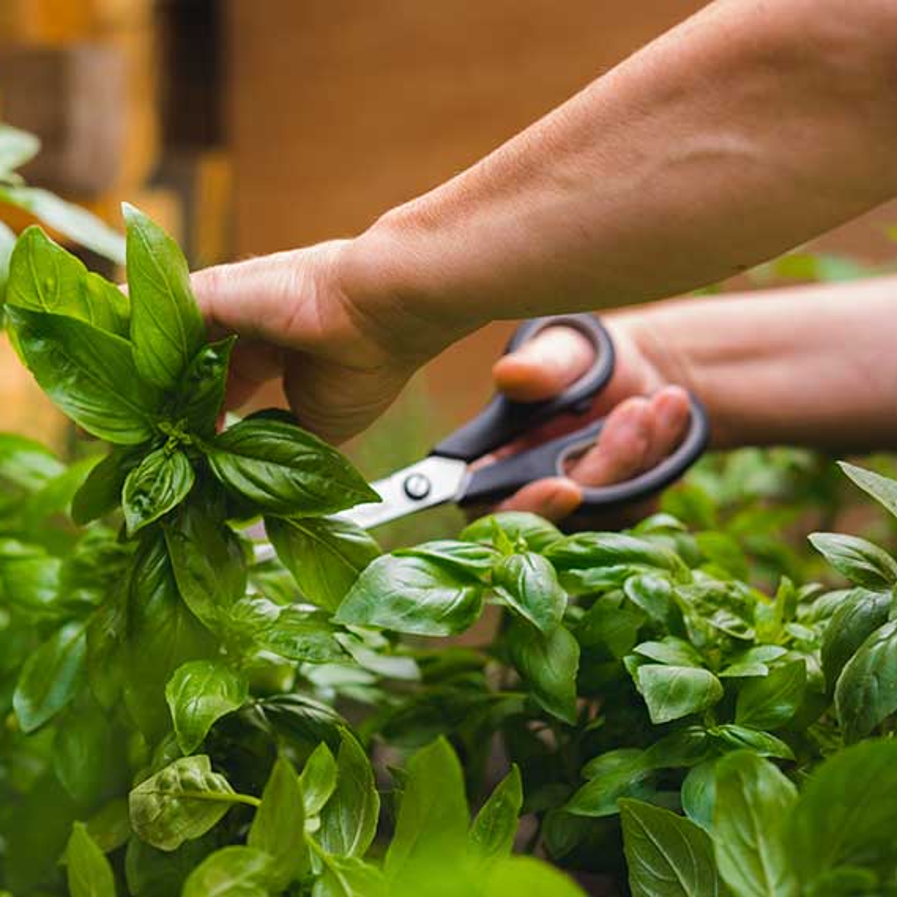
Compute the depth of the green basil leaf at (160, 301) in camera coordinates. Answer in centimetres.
61.1 centimetres
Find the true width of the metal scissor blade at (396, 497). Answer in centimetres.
1.7 centimetres
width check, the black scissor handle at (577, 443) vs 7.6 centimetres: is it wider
no
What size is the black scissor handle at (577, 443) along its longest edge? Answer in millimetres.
103 millimetres
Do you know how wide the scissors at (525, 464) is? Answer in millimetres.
77 millimetres
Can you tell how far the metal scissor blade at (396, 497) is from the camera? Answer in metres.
0.754 metres
